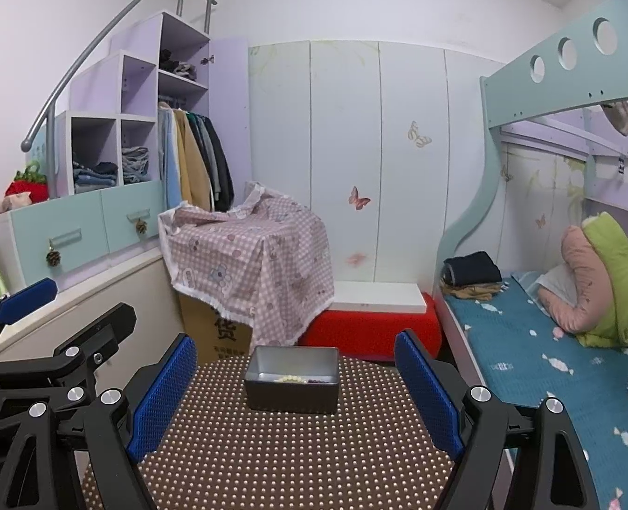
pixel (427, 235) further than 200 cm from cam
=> no
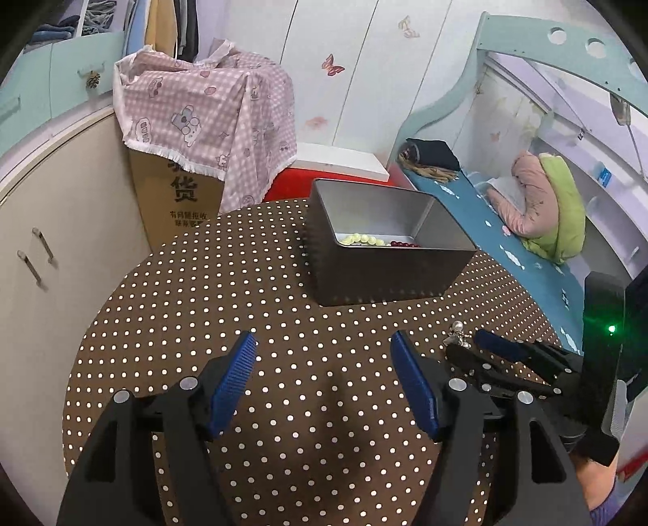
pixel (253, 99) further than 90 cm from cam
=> no
